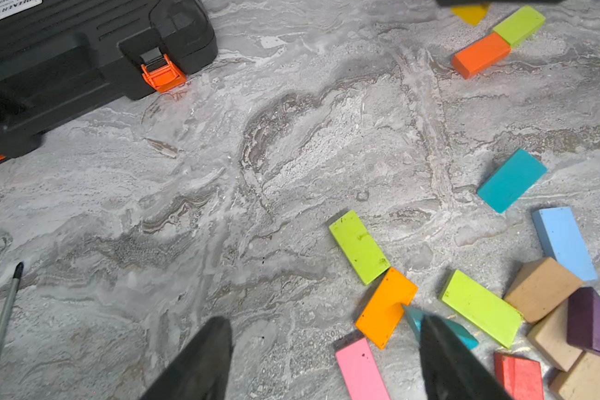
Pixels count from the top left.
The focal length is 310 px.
gripper aperture needed for the lime green block at (x=466, y=296)? Answer: approx. 2.9 centimetres
What's the camera depth reading for the lime green block at (x=466, y=296)? Answer: approx. 26.9 centimetres
Could you estimate how far the orange block at (x=395, y=292) is from the camera? Answer: approx. 27.5 centimetres
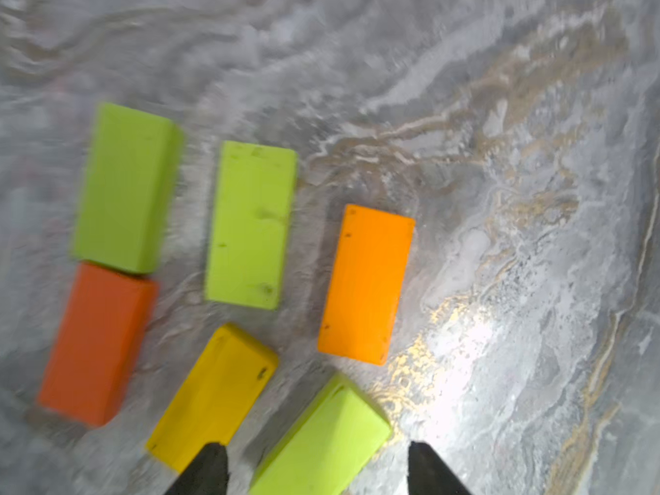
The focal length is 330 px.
gripper aperture needed for the orange block at (x=365, y=287)? Answer: approx. 2.8 centimetres
What's the camera depth reading for the yellow block at (x=234, y=367)? Answer: approx. 13.3 centimetres
Could you estimate how far the orange block at (x=365, y=287) is from the camera? Answer: approx. 13.1 centimetres
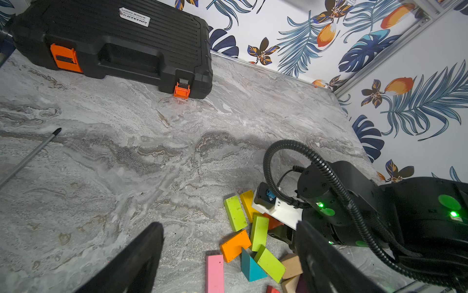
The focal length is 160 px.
What's the camera depth reading for the yellow block at (x=247, y=195)? Answer: approx. 37.4 centimetres
Could you estimate how far the lime green block at (x=268, y=263) is from the camera? Answer: approx. 31.9 centimetres
